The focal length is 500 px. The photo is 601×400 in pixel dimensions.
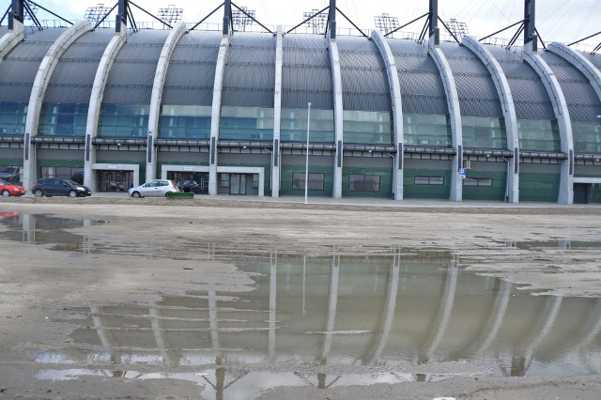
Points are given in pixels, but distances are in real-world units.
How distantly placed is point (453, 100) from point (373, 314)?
4353cm

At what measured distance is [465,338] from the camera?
21.7 ft

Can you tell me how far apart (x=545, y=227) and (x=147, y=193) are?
29570mm

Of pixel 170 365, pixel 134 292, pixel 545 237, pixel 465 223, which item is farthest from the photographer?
pixel 465 223

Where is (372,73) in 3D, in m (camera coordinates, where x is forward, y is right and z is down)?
(50.38, 7.17, -12.61)

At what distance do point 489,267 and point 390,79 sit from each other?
1538 inches

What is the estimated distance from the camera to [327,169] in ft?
159

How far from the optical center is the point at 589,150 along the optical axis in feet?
164

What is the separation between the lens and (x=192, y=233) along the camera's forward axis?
701 inches

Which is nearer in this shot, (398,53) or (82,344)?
(82,344)

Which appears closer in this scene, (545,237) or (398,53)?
(545,237)

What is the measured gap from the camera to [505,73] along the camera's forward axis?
52438 mm

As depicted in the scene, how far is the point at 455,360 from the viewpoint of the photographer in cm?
576

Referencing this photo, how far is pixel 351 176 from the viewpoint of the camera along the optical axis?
49000 millimetres

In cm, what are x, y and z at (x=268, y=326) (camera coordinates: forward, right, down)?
(684, -44, 171)

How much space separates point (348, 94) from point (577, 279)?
3987 cm

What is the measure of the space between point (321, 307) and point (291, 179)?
40829 mm

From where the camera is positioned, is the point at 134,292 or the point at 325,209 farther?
the point at 325,209

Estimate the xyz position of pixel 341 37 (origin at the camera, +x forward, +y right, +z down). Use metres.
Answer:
(56.72, 4.59, -18.31)

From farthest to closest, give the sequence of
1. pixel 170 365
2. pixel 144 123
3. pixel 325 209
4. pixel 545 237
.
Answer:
pixel 144 123
pixel 325 209
pixel 545 237
pixel 170 365

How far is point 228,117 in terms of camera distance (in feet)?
157

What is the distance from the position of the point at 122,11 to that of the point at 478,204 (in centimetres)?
4112

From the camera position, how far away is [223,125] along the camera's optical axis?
47.6 m
